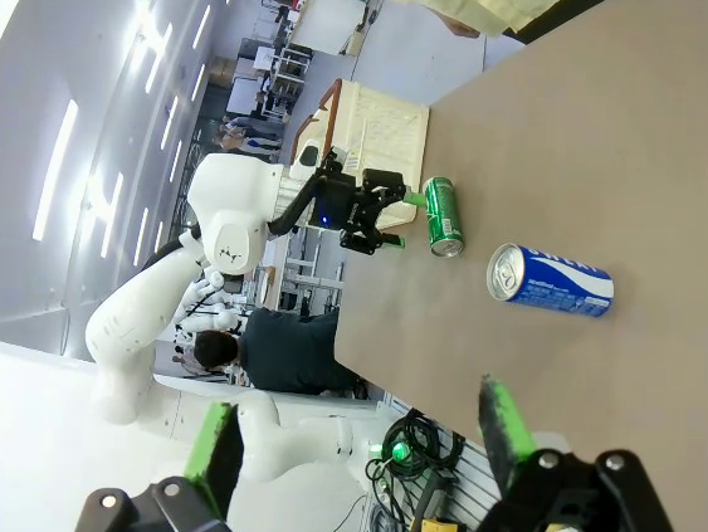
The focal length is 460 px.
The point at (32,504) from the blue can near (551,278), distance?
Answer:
~175.2 cm
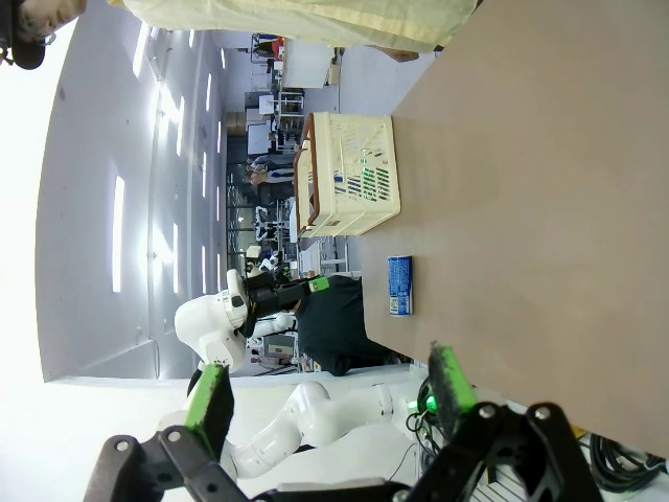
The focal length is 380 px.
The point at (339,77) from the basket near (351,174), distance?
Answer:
~460.3 cm
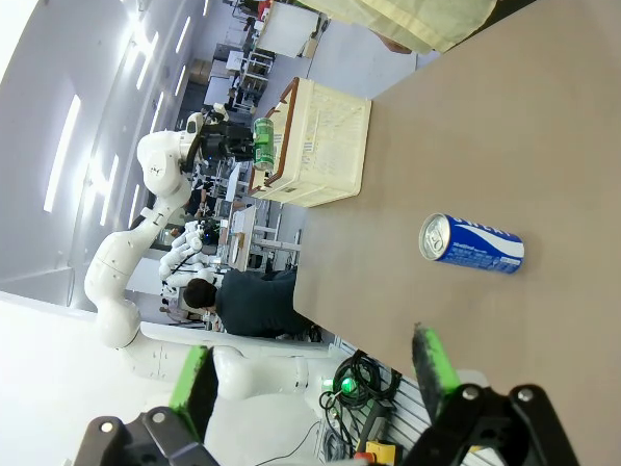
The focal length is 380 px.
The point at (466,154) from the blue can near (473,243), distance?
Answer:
~22.6 cm
